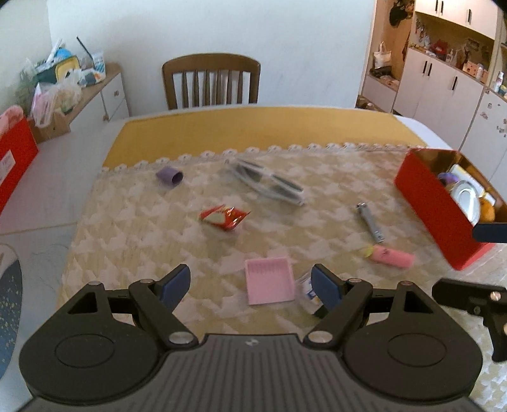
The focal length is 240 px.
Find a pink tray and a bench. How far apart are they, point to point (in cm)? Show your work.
Pink tray: at (269, 280), depth ≈ 21.2 cm
Bench: at (152, 222), depth ≈ 25.4 cm
Offset in the image plane ≈ 14.0 cm
Depth offset = 25.4 − 21.2 = 4.2 cm
Straight-line distance = √(offset in the image plane² + depth offset²) = √(14.0² + 4.2²) = 14.6 cm
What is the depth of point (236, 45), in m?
0.891
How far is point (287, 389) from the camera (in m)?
0.039
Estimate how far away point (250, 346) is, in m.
0.054
